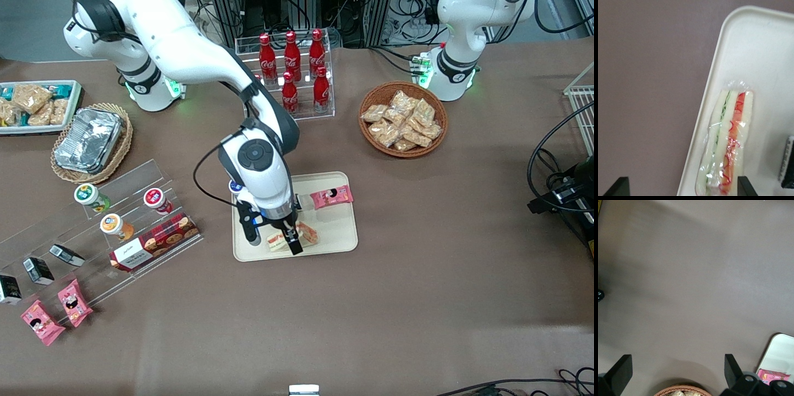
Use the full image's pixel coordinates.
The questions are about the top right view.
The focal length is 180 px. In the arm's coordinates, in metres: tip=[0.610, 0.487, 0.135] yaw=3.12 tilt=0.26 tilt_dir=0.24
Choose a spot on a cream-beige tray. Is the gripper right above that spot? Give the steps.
Cream-beige tray: pixel (766, 57)
Going straight down, the gripper lands at: (705, 144)
Error right in the image ~ 0.074 m
Error up in the image ~ 0.109 m
Image right, in the arm's axes = (cos(yaw), sin(yaw)) = (cos(3.12), sin(3.12)) = (-1.000, 0.022)
Image up, in the arm's axes = (-sin(yaw), cos(yaw)) = (-0.022, -1.000)
Move = error right * image right + error up * image up = 0.074 * (-1.000, 0.022) + 0.109 * (-0.022, -1.000) = (-0.076, -0.107) m
New position = tip + move = (0.610, 0.487) + (-0.076, -0.107) = (0.534, 0.380) m
Distance to move = sqrt((-0.076)**2 + (-0.107)**2) = 0.131 m
Lined up (within 0.02 m)? 0.131 >= 0.02, so no
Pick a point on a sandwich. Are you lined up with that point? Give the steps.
Sandwich: pixel (725, 143)
Going straight down, the gripper lands at: (705, 144)
Error right in the image ~ 0.026 m
Error up in the image ~ 0.005 m
Image right, in the arm's axes = (cos(yaw), sin(yaw)) = (cos(3.12), sin(3.12)) = (-1.000, 0.022)
Image up, in the arm's axes = (-sin(yaw), cos(yaw)) = (-0.022, -1.000)
Move = error right * image right + error up * image up = 0.026 * (-1.000, 0.022) + 0.005 * (-0.022, -1.000) = (-0.026, -0.004) m
New position = tip + move = (0.610, 0.487) + (-0.026, -0.004) = (0.584, 0.483) m
Distance to move = sqrt((-0.026)**2 + (-0.004)**2) = 0.026 m
Lined up (within 0.02 m)? 0.026 >= 0.02, so no
